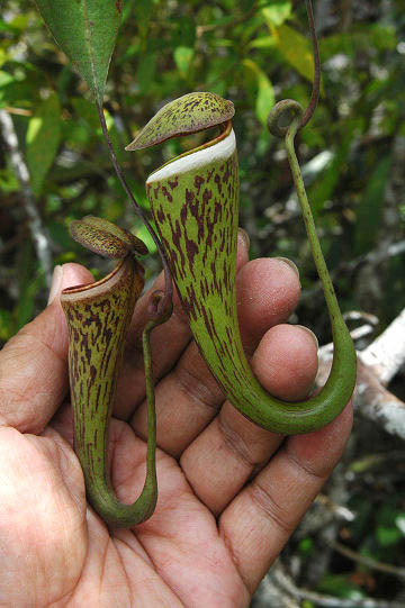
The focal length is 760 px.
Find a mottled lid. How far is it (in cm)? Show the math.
Pixel: (183, 118)
Edges: (125, 148), (231, 101)
Size in the image = sqrt((231 - 125)**2 + (148 - 101)**2) = 116 px
Actual size ~ 3.2 cm
Distance from the camera = focal length * actual size / size in the image = 760 * 3.2 / 116 = 21.0 cm
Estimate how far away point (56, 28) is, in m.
0.21
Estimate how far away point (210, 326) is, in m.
0.22
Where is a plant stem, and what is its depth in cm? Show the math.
Pixel: (141, 215)
Edges: (96, 102), (170, 307)
Size in the image = sqrt((170 - 96)**2 + (307 - 102)**2) = 218 px
Actual size ~ 6.6 cm
Distance from the camera = focal length * actual size / size in the image = 760 * 6.6 / 218 = 23.0 cm
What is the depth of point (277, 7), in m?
0.26
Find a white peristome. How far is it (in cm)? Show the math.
Pixel: (197, 159)
Edges: (146, 181), (235, 143)
Size in the image = sqrt((235 - 146)**2 + (181 - 143)**2) = 97 px
Actual size ~ 2.6 cm
Distance from the camera = focal length * actual size / size in the image = 760 * 2.6 / 97 = 20.4 cm
